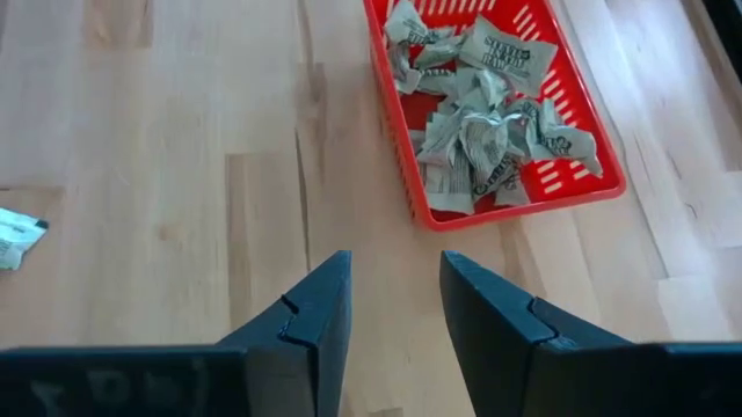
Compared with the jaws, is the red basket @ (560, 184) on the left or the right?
Right

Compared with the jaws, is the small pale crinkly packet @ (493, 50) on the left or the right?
Right

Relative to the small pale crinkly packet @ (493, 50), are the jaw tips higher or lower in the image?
Lower

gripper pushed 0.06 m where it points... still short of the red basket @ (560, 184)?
Yes

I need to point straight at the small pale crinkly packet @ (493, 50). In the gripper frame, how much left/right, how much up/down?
Right 68 mm, up 64 mm

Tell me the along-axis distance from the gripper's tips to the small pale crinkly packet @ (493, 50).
Around 162 mm

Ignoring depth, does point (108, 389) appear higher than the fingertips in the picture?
No

